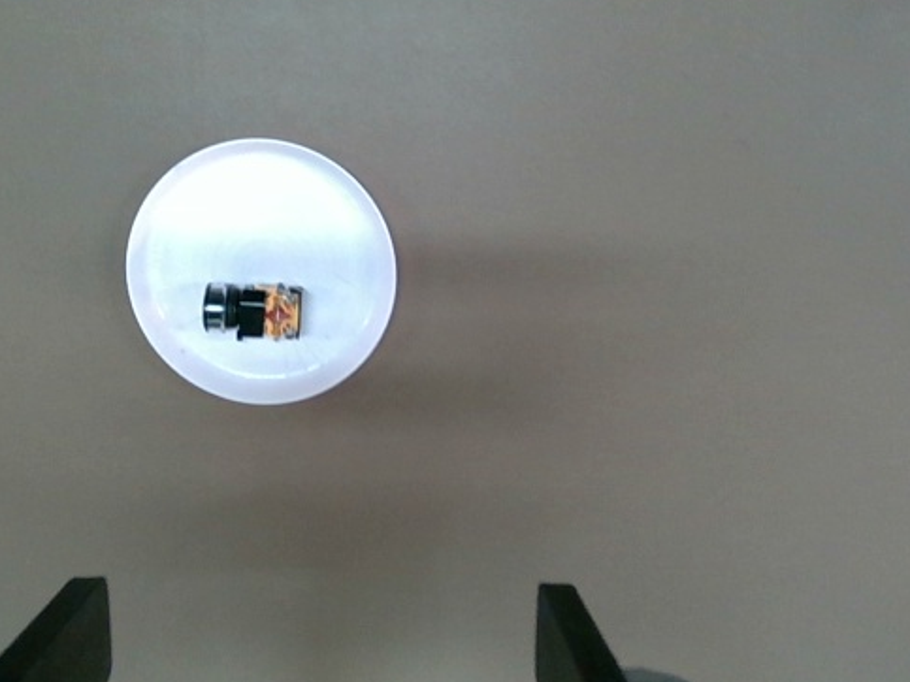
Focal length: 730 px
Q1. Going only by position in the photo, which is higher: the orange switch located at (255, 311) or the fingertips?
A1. In the photo, the orange switch located at (255, 311) appears higher than the fingertips.

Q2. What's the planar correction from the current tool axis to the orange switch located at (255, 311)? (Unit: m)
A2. The sideways and vertical offset from the gripper's axis to the orange switch located at (255, 311) is 0.069 m to the left and 0.038 m up.

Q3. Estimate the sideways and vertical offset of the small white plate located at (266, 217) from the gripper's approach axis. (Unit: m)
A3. The alignment correction needed for the small white plate located at (266, 217) in the gripper frame is 0.063 m to the left and 0.102 m up.

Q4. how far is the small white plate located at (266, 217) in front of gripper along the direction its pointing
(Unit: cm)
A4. The small white plate located at (266, 217) is 35.6 cm ahead.

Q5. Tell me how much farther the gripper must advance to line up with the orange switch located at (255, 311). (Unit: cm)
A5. The orange switch located at (255, 311): 33.8 cm.

